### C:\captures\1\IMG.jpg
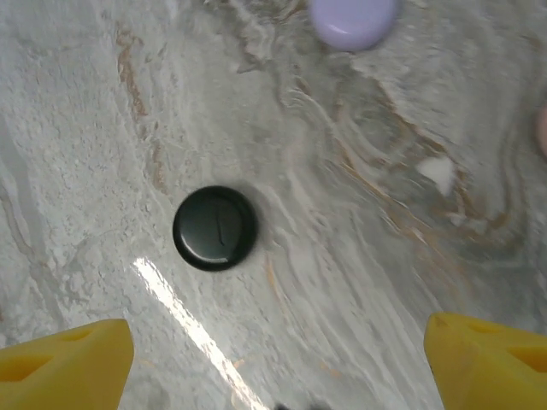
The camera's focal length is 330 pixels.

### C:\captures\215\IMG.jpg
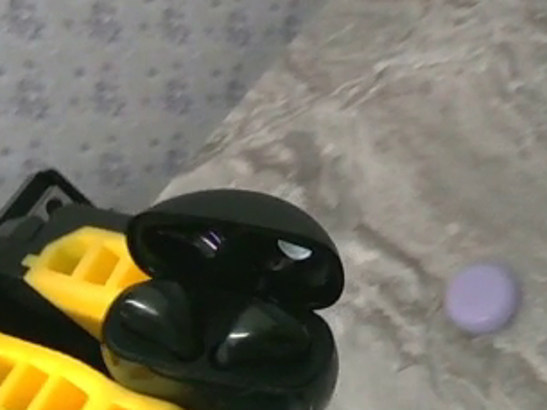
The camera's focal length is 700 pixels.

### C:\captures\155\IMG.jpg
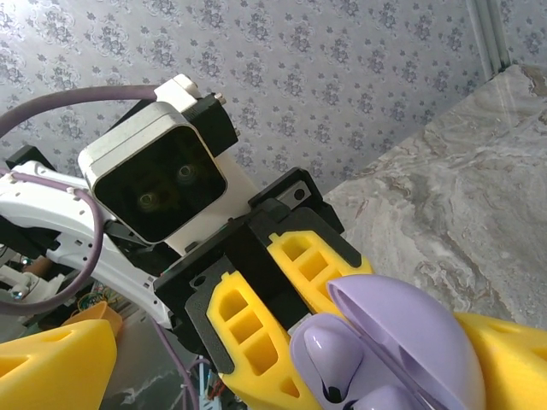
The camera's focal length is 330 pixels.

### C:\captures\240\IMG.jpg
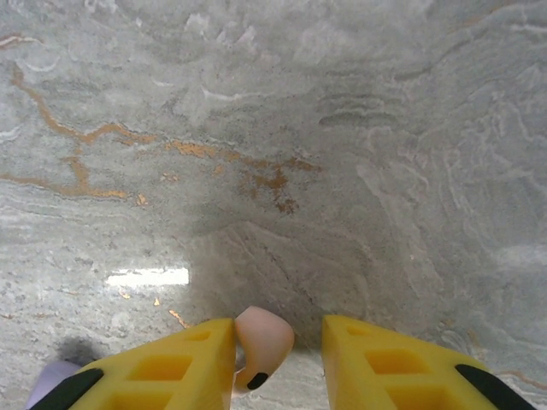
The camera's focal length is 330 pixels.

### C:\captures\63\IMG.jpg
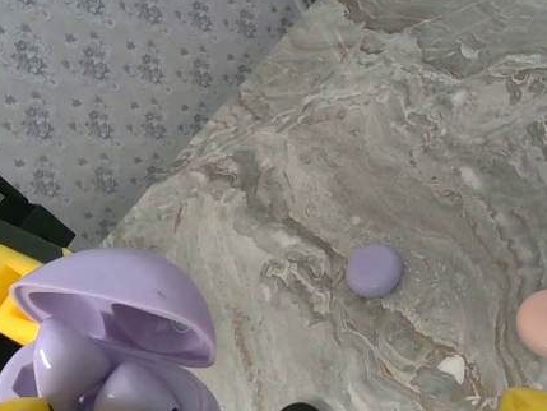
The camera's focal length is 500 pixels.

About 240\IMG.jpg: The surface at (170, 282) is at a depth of 9 centimetres.
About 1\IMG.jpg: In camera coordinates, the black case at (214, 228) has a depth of 18 centimetres.
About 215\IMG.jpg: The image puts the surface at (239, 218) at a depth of 14 centimetres.
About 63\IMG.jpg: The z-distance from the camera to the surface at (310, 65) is 72 centimetres.
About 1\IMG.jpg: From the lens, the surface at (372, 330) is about 18 centimetres away.
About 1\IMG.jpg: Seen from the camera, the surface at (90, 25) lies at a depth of 23 centimetres.
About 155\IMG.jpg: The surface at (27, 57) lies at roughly 57 centimetres from the camera.
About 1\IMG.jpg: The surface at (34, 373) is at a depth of 6 centimetres.
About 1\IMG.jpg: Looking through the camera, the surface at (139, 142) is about 22 centimetres away.
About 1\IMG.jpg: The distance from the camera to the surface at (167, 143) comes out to 21 centimetres.
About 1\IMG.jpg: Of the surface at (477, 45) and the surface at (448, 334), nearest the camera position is the surface at (448, 334).
